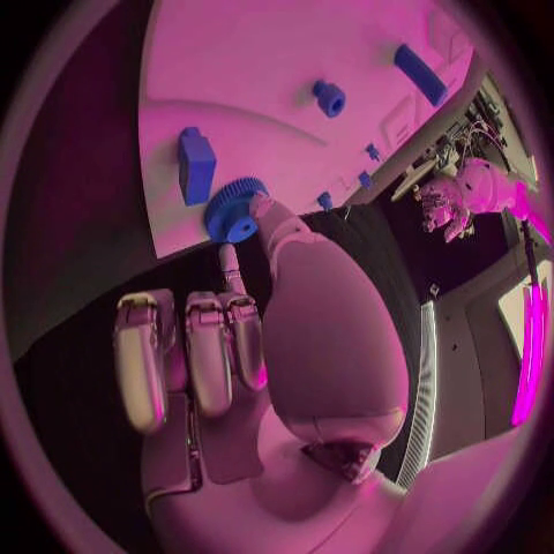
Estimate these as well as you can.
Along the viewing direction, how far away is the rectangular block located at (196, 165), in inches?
2.0 in or so.
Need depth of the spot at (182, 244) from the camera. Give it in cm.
Somewhere near 12.9 cm.
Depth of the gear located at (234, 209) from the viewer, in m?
The depth is 0.115 m.
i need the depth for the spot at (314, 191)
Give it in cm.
About 20.0 cm.
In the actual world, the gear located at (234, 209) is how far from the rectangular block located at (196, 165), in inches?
Roughly 2.5 in in a straight line.
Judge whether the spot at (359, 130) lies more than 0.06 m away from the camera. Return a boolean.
true
